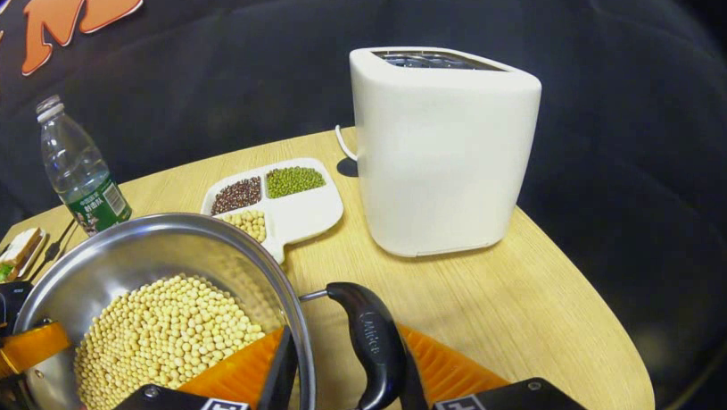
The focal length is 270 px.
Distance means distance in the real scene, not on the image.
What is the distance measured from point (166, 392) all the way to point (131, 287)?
0.679 feet

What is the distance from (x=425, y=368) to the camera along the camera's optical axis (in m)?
0.092

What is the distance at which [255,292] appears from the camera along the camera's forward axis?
176 mm

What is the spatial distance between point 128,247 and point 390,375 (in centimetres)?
24.8

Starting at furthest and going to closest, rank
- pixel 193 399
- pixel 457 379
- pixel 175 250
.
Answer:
pixel 175 250 > pixel 457 379 > pixel 193 399

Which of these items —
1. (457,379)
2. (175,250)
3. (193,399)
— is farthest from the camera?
(175,250)

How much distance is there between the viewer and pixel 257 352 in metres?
0.103

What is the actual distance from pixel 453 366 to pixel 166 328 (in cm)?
21.4

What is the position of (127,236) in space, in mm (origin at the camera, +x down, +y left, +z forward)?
(28, 217, 172)

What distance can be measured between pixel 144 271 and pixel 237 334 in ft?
0.413

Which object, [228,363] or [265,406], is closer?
[265,406]

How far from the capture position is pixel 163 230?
18.0 centimetres

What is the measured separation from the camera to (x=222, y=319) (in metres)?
0.170

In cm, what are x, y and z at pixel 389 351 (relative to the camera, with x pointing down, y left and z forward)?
(7.4, -1.3, 10.4)

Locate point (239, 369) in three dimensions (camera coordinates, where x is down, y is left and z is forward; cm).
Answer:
(7.9, 5.1, 8.5)

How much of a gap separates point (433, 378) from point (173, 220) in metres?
0.219

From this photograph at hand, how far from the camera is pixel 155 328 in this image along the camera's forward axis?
149 mm

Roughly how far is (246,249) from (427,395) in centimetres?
14.0

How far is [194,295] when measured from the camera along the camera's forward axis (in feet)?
0.601

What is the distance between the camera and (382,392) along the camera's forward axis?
84 millimetres

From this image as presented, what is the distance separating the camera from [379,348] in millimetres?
105

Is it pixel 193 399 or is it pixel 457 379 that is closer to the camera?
pixel 193 399
